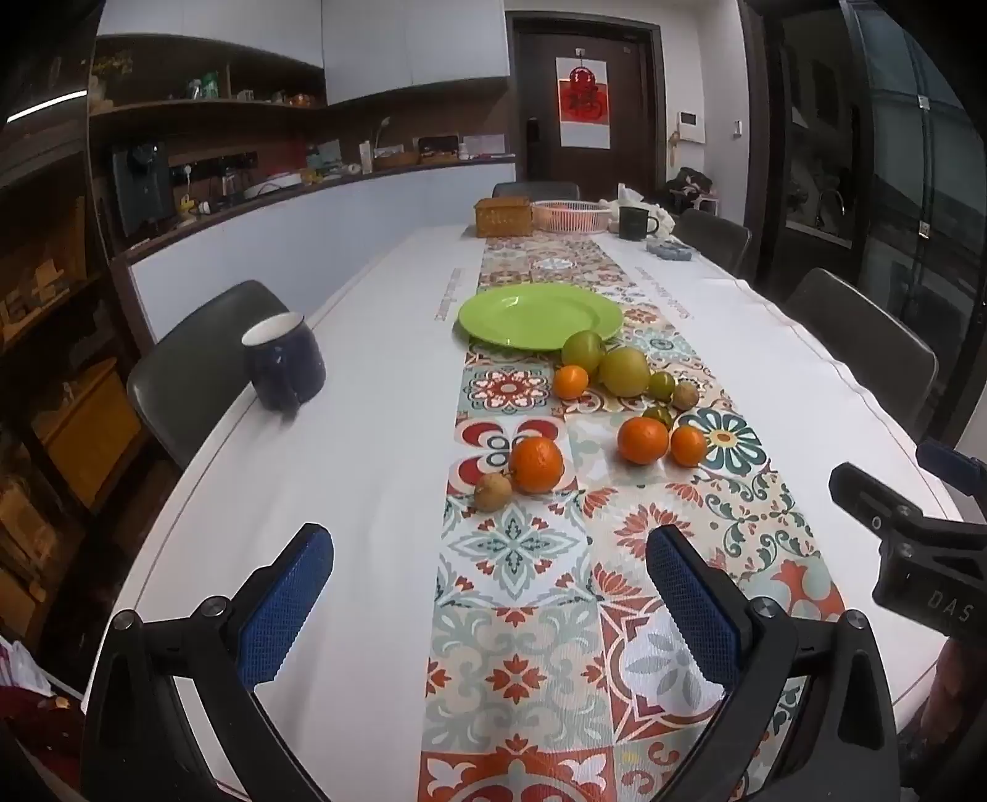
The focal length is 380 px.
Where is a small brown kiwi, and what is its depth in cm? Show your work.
Position in the image: (493, 490)
Edge pixels: (493, 472), (493, 511)
Size in the image = 511 - 472 = 39 px
Physical size ≈ 2.8 cm
Distance = focal length * physical size / size in the image = 380 * 2.8 / 39 = 27.3 cm
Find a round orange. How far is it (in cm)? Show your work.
Position in the image: (536, 463)
Edge pixels: (536, 435), (536, 494)
Size in the image = 494 - 435 = 59 px
Physical size ≈ 4.2 cm
Distance = focal length * physical size / size in the image = 380 * 4.2 / 59 = 27.1 cm
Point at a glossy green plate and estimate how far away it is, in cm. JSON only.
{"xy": [538, 316], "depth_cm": 52.1}
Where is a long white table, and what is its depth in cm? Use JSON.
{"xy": [346, 469], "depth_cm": 31.4}
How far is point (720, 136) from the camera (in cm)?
148.7
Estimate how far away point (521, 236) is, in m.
0.995
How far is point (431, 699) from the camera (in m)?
0.166
